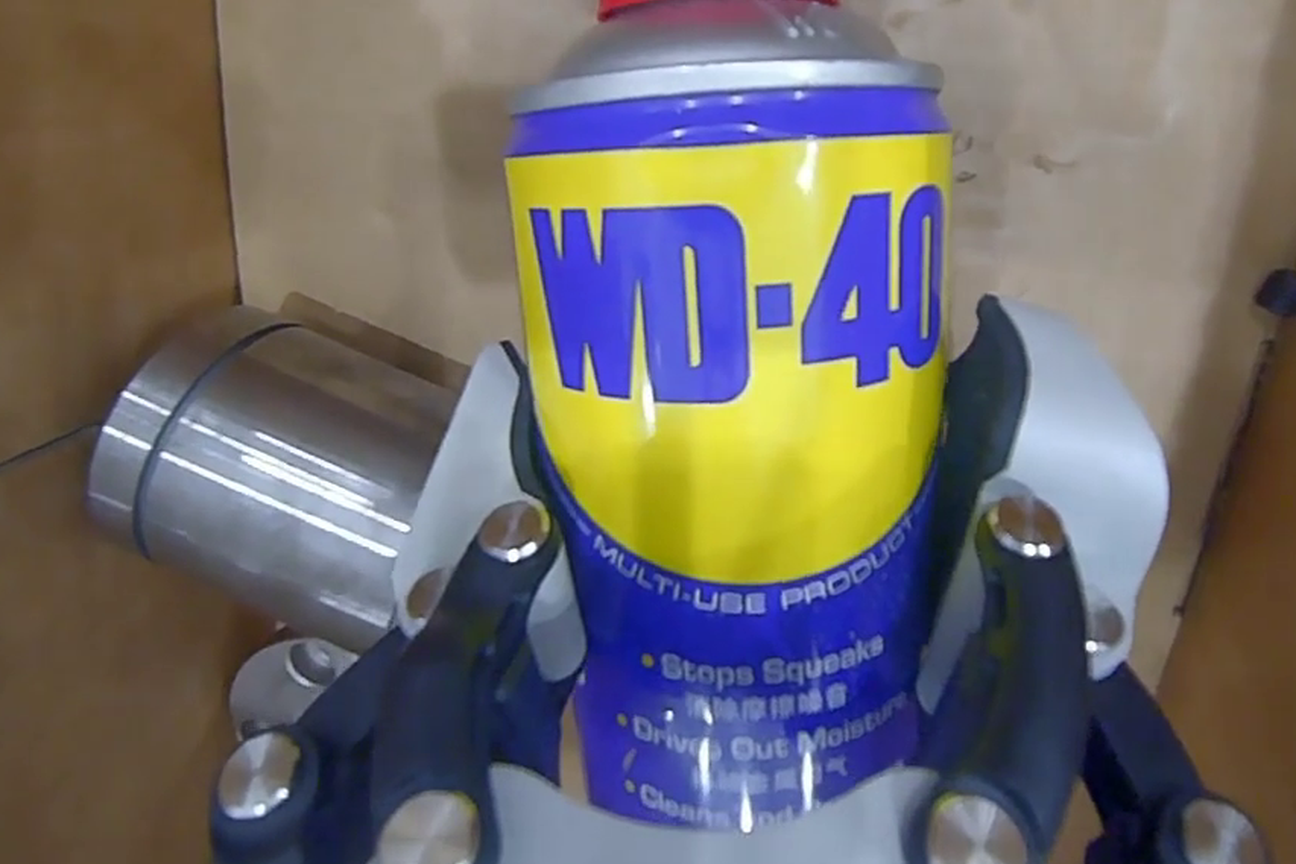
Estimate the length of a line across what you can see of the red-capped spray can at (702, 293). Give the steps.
Actual span ≈ 5.4 cm
Opposite edges: (521, 293), (944, 293)
Apparent span = 944 − 521 = 423 px
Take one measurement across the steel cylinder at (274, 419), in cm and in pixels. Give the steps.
Actual span ≈ 5.1 cm
Opposite edges: (225, 591), (304, 320)
Apparent span = √((304 − 225)² + (591 − 320)²) = 282 px
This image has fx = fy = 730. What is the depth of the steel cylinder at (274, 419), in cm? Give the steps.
Depth = focal length × actual span / apparent span = 730 × 5.1 / 282 = 13.2 cm
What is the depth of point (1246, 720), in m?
0.138
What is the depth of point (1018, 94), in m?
0.132
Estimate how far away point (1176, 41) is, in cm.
12.7
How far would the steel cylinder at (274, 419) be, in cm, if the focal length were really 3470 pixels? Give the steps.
Depth = focal length × actual span / apparent span = 3470 × 5.1 / 282 = 62.8 cm
